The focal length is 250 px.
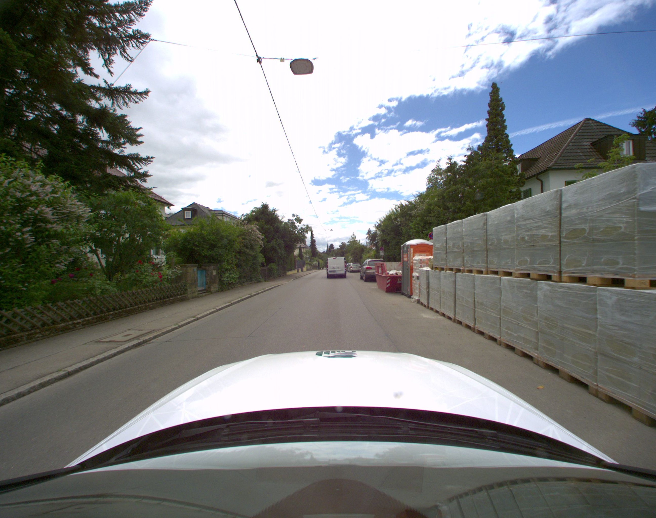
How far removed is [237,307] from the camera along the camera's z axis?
8678 millimetres

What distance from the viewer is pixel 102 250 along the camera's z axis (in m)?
8.49

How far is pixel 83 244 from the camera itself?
5835 millimetres

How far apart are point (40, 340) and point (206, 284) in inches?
267

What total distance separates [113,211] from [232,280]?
21.0ft

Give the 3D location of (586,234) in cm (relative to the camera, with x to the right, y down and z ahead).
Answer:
(292, -26, 283)

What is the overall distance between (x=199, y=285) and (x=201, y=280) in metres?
0.31

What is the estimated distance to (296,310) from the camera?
25.2 feet

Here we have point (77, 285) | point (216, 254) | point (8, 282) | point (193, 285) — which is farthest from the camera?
point (216, 254)

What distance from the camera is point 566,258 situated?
3.09 m

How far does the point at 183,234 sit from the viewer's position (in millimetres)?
12384

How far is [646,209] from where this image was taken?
7.94ft

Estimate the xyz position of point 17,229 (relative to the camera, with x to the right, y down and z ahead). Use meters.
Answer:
(-5.81, -0.52, 4.53)

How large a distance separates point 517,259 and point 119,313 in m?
9.31

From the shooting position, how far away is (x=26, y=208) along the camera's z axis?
15.7 ft

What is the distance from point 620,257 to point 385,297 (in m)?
7.69

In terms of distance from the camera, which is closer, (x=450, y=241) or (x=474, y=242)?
(x=474, y=242)

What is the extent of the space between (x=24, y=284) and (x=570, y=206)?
9.39 m

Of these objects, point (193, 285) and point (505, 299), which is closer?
point (505, 299)

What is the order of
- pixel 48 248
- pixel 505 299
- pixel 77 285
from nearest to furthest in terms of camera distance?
pixel 505 299
pixel 48 248
pixel 77 285

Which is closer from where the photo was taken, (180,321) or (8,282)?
(8,282)

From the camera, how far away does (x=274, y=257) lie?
23259mm

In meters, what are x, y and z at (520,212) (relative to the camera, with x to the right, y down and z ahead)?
(2.96, -0.71, 3.87)
